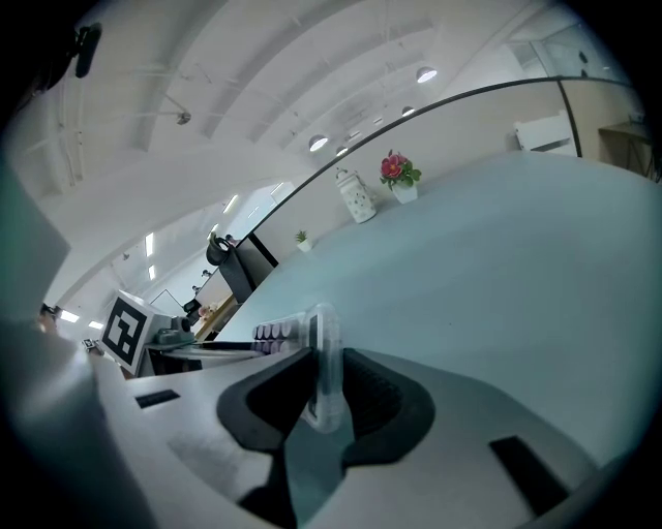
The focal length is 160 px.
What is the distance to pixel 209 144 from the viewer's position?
88.08 inches

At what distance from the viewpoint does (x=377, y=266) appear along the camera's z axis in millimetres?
261

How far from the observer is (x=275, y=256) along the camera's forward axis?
890 mm

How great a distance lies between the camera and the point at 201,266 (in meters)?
4.53

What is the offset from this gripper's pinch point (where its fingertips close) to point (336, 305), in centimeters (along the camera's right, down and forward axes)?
(1.8, 0.3, 13.6)

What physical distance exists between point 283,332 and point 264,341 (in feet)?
0.10

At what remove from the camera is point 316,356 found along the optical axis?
0.332 ft

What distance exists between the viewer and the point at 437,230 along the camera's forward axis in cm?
23.2

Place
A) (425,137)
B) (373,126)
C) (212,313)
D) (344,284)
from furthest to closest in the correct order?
(373,126), (212,313), (425,137), (344,284)

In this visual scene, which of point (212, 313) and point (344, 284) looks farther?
point (212, 313)

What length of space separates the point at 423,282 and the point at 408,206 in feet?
1.03

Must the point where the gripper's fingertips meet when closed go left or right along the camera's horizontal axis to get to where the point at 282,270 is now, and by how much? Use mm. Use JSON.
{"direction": "left", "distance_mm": 191}

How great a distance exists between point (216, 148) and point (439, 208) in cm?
419.6

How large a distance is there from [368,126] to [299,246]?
6.23m

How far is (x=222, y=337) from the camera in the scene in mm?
431

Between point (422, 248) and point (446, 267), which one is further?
point (422, 248)

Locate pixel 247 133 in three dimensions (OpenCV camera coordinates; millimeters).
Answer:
(-1959, -3268, 2779)

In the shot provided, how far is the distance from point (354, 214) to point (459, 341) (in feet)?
1.57

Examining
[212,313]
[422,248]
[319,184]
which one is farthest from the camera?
[212,313]

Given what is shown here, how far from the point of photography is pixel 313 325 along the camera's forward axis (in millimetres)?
114

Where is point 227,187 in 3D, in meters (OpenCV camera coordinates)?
(-2.136, -1.723, 2.695)

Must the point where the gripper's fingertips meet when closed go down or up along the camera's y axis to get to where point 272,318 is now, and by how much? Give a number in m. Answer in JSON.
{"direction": "down", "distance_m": 0.058}

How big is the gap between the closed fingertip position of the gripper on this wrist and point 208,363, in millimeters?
107

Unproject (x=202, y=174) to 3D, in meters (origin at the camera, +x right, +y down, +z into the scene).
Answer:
(-2.404, -1.815, 2.187)

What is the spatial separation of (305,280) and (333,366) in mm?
315

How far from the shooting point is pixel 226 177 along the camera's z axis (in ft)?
8.71
